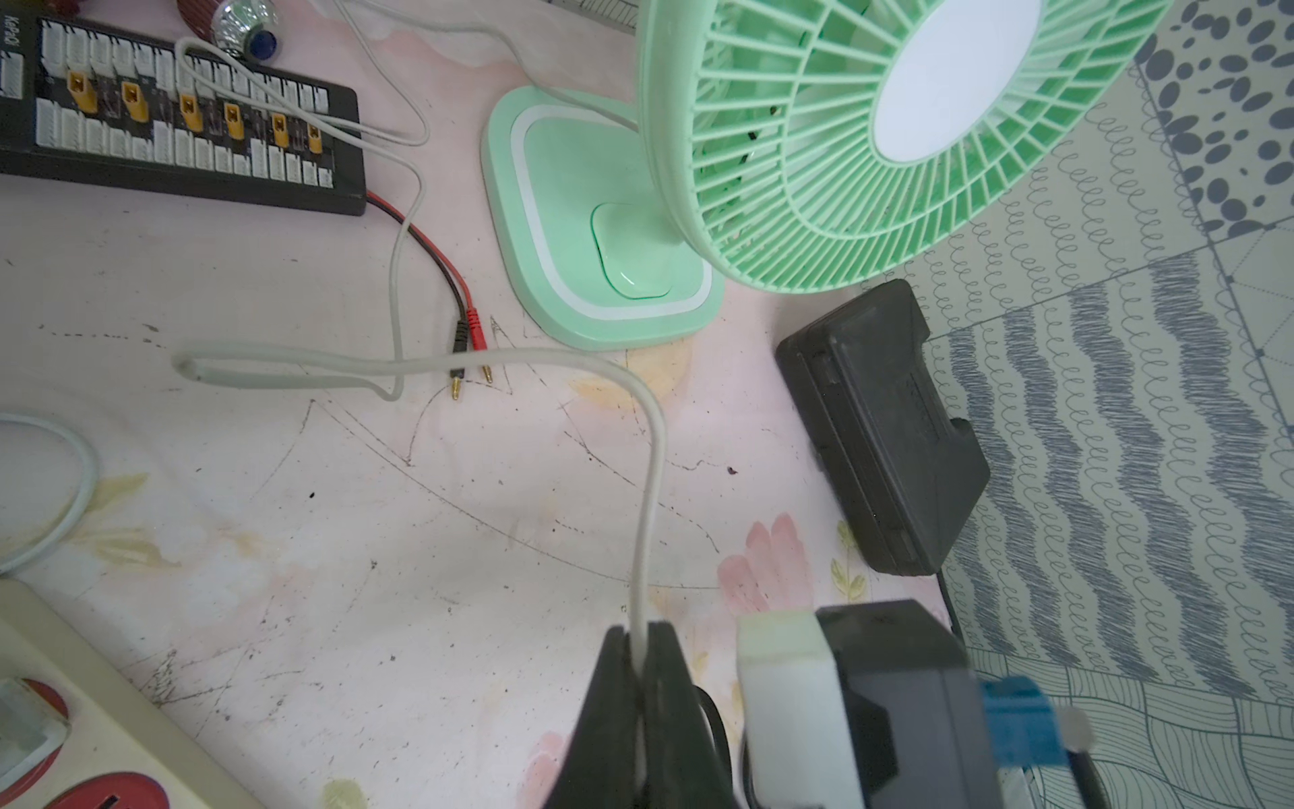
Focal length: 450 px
Query: From this vantage point, how far off is the green desk fan seen at column 838, row 125, in m?
Result: 0.170 m.
Query: From this vantage point, how far off is the black case seen at column 905, row 464, in m?
Result: 0.411 m.
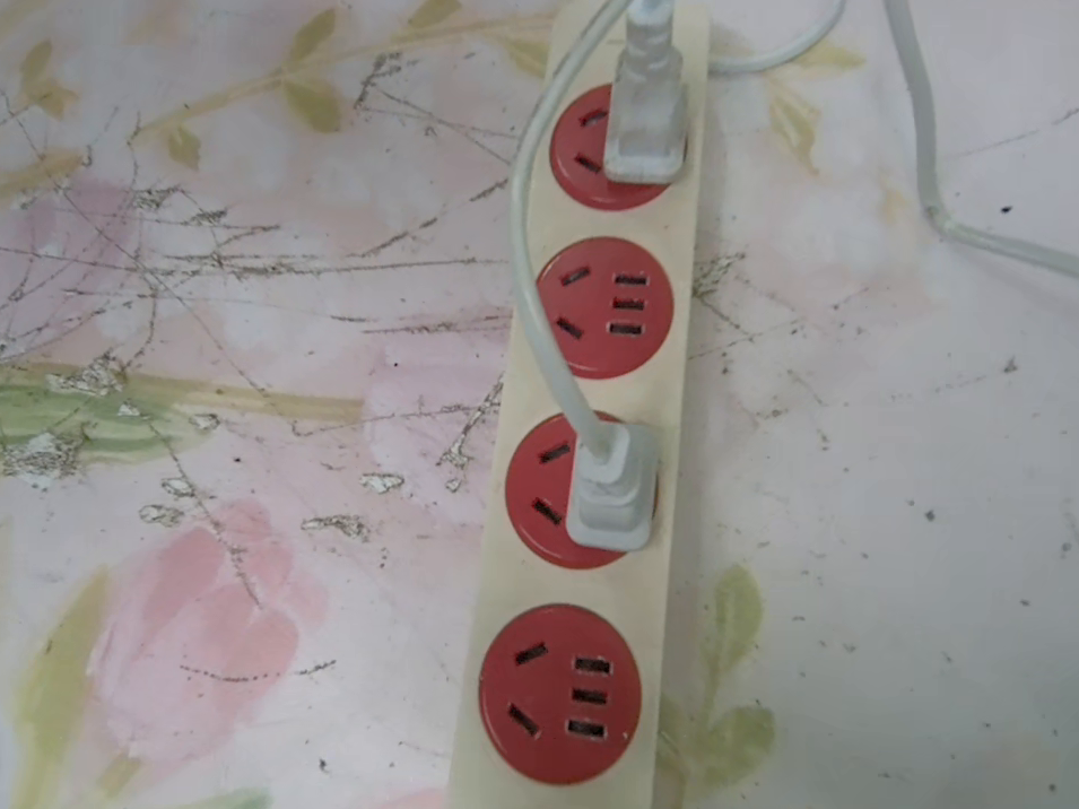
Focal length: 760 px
Query: From this vantage point, how far off is the plug seen at column 618, row 467, in m?
Result: 0.159 m.
